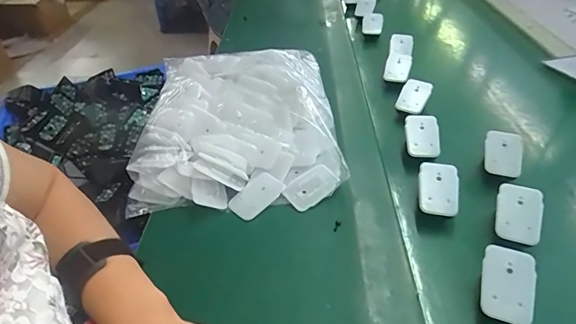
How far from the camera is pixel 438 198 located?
1.488 ft

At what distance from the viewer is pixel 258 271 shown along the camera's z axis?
463 mm

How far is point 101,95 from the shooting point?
88.4cm

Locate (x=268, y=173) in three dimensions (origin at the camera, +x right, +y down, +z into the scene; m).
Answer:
(-0.025, 0.015, 0.512)

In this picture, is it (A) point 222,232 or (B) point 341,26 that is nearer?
(A) point 222,232

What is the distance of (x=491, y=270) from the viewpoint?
0.372 meters

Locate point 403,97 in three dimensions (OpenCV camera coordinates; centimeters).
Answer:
(18.2, -10.2, 62.5)

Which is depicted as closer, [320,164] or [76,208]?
[76,208]

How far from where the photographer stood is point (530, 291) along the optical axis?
0.351 metres

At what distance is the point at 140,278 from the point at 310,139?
0.285 m

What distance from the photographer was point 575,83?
694mm

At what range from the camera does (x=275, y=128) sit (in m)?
0.548

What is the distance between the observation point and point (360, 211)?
478 millimetres

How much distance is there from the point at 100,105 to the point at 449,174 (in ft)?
2.284

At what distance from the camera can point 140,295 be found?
333 mm

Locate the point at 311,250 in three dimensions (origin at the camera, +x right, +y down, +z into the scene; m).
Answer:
(0.027, 0.102, 0.458)

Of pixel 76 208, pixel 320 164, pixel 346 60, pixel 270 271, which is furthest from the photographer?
pixel 346 60

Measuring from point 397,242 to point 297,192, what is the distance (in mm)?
132

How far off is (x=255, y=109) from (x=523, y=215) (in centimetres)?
34.7

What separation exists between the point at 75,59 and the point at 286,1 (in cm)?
158.7

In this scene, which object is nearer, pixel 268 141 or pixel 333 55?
pixel 268 141

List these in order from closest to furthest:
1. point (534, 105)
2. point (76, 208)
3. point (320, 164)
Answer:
point (76, 208), point (320, 164), point (534, 105)

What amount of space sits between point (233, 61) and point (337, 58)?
0.904 feet
